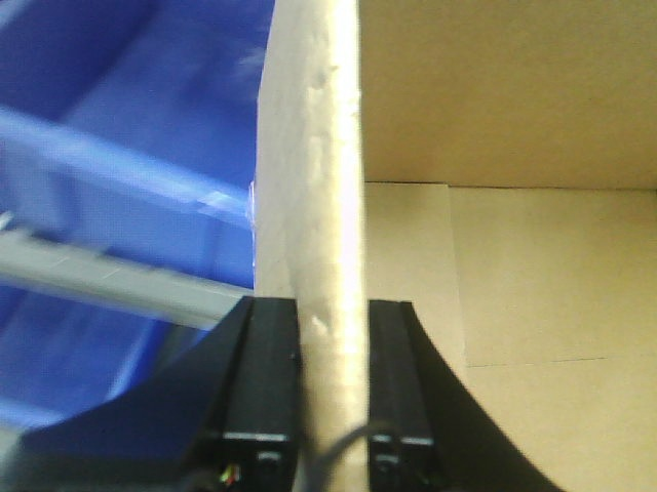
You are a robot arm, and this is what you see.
From this vantage point, how far off is the spot at pixel (373,332)? (in meters) A rough figure will do. -> 0.09 m
Would you say the spot at pixel (460,301) lies more than 0.2 m from where the camera is? Reply YES or NO. -> YES
Ranking the spot at pixel (428,470) and the spot at pixel (514,238) by distance from the camera, which comes out farther? -> The spot at pixel (514,238)
Answer this for the image: the spot at pixel (508,326) closer to the camera than the spot at pixel (301,347)? Reply YES or NO. -> NO
What distance separates the spot at pixel (313,431) from the camera? (in meters) A rough figure will do. -> 0.08 m
